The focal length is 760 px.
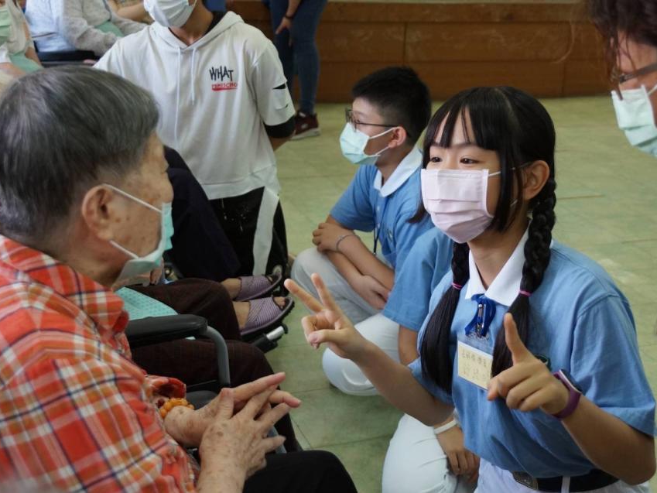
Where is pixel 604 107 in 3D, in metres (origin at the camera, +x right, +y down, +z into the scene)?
(2.53, -1.27, 6.94)

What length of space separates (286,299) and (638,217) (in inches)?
93.7

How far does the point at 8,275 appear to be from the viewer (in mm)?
1100

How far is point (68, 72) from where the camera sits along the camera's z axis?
3.86 feet

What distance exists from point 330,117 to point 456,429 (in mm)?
4582

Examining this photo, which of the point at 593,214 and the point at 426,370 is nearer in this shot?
the point at 426,370

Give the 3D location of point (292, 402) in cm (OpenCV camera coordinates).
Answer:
(-7, 31, 148)

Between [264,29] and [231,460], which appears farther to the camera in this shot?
[264,29]

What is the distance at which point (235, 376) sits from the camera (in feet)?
6.61

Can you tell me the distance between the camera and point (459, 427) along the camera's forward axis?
210 centimetres

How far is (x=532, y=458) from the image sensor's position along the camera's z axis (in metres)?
1.45

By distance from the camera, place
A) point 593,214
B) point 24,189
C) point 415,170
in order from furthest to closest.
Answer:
point 593,214 > point 415,170 > point 24,189

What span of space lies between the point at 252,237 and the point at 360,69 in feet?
13.5

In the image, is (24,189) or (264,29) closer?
(24,189)

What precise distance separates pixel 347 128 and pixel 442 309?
1.22 m

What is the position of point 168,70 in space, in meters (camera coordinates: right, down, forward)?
(-0.61, -0.67, 2.86)

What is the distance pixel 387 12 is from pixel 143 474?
244 inches

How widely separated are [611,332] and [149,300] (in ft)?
4.13

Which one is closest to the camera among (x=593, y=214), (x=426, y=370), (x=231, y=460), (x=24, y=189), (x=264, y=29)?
(x=24, y=189)

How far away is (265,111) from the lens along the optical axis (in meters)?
2.96

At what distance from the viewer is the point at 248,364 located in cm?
203

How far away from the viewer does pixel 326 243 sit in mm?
2877

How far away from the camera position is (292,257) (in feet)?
11.3
